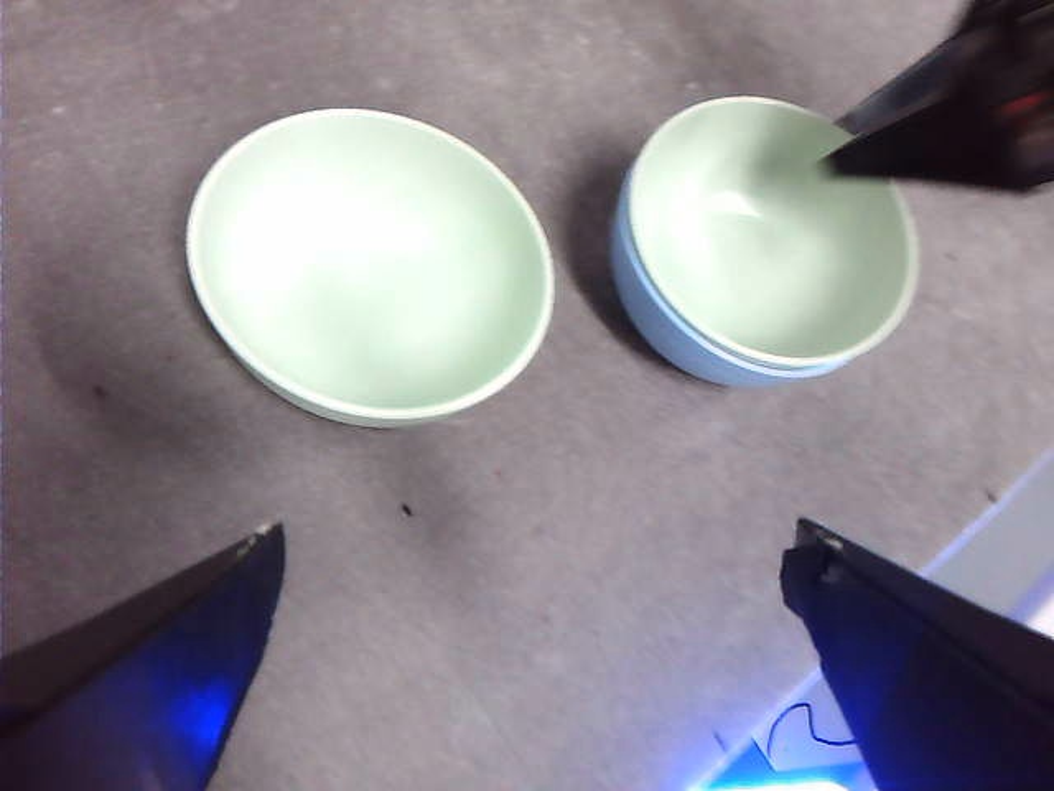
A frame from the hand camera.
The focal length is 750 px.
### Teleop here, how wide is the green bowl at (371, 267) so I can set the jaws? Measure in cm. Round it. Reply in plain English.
Width-wise, the green bowl at (371, 267) comes in at 14 cm.

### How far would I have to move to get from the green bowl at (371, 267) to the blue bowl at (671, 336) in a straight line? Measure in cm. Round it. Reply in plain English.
The distance of the green bowl at (371, 267) from the blue bowl at (671, 336) is about 14 cm.

